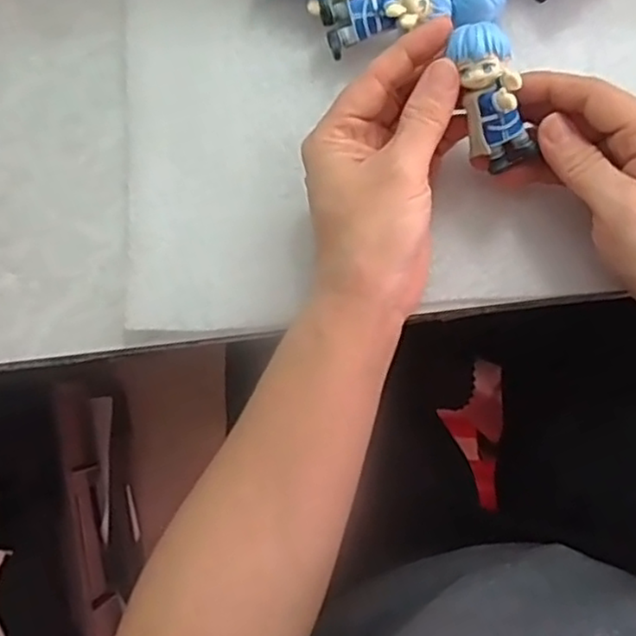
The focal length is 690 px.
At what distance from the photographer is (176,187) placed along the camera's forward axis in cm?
34.0

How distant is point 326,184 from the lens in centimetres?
28.4

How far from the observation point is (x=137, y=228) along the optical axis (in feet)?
1.110

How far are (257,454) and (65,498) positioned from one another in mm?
665

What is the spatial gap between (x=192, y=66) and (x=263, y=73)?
0.119ft

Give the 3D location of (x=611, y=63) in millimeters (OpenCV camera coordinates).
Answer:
(150, -131, 332)

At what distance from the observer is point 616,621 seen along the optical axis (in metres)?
0.289

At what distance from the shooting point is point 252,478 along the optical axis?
0.295 m

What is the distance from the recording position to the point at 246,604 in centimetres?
29.9

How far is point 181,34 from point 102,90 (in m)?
0.049

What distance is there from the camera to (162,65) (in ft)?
1.149

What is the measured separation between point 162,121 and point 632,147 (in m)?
0.221

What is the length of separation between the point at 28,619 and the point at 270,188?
0.631 meters

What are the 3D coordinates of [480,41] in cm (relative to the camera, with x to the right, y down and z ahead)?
(6.7, -11.4, 27.2)

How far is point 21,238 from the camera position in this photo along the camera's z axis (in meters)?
0.352

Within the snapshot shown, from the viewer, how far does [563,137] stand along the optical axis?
28.5 cm

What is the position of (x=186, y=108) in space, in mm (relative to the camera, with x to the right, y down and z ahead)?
(-65, -106, 347)

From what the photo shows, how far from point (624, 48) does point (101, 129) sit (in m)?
0.268
